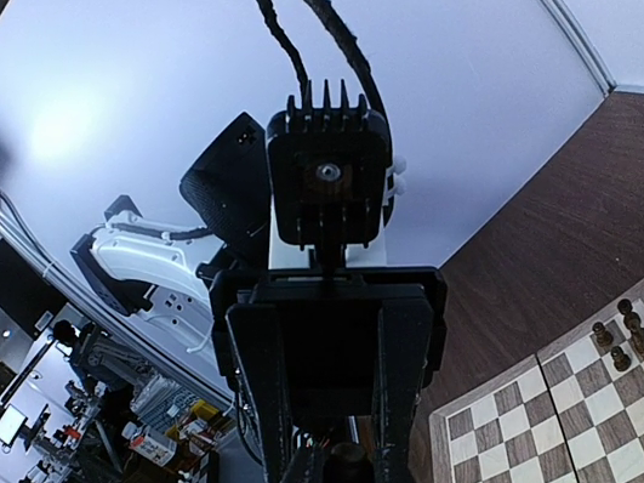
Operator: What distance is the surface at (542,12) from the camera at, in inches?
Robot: Approx. 23.3in
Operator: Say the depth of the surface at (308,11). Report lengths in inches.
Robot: Approx. 22.9in
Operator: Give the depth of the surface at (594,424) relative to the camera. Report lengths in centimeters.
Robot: Approx. 26.9cm
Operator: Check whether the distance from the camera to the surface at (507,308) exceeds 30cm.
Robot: Yes
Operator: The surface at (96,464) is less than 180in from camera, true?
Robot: Yes
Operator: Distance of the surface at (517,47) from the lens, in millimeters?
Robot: Approx. 615mm
